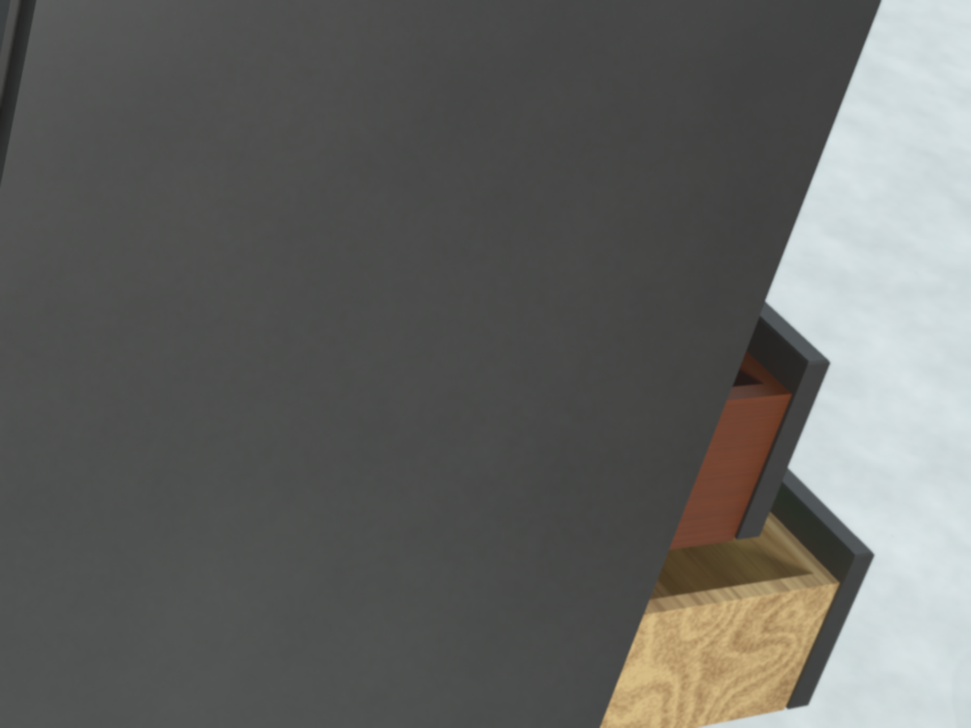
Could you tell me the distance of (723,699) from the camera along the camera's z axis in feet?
3.329

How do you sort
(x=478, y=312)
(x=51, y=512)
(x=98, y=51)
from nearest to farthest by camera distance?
(x=98, y=51)
(x=51, y=512)
(x=478, y=312)

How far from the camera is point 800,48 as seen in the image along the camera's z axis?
772 millimetres

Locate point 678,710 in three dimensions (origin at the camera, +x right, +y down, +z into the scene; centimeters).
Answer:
(8.2, 14.7, 100.2)

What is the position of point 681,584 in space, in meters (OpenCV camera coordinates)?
(0.090, 0.101, 1.085)

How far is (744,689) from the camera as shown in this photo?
1.019 m

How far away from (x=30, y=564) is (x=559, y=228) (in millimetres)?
198

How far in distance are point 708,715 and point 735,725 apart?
0.219 m

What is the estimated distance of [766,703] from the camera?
3.393 ft

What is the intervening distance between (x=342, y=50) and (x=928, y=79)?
152.4cm

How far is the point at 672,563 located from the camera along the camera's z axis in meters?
1.090

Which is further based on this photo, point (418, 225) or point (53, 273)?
point (418, 225)

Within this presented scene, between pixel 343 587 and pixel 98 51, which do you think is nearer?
pixel 98 51

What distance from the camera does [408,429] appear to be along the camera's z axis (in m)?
0.779

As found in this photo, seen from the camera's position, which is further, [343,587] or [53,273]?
[343,587]

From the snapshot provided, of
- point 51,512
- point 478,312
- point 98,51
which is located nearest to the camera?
point 98,51

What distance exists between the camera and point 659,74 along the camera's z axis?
29.33 inches

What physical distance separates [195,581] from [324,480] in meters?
0.053

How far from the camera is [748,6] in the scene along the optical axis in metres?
0.749

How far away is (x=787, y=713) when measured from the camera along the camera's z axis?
125.0 cm

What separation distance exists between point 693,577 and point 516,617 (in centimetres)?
22.7

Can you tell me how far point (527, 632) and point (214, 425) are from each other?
0.629ft

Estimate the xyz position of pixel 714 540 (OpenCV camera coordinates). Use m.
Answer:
(0.092, 0.071, 0.946)
